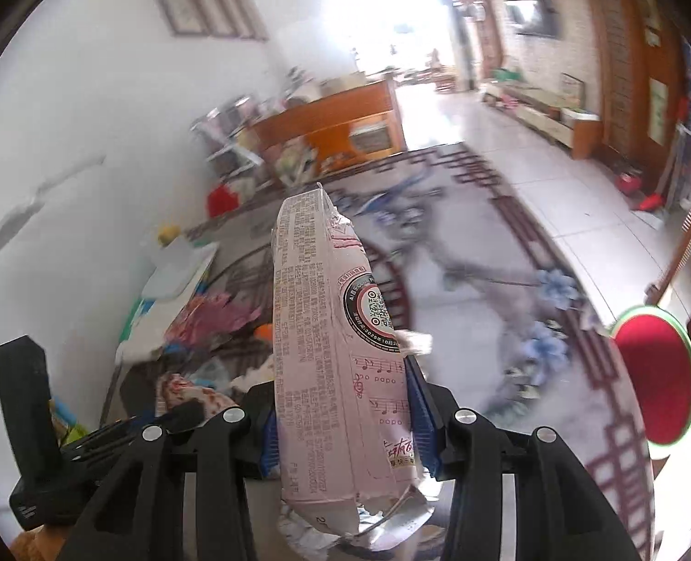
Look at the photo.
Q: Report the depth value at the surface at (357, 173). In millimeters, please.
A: 642 millimeters
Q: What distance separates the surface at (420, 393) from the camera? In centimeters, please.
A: 8.4 centimeters
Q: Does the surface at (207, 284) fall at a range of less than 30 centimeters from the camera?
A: No
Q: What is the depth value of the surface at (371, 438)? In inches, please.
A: 2.8 inches
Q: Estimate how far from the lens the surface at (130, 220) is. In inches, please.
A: 24.6 inches
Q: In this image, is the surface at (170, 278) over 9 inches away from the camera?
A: Yes
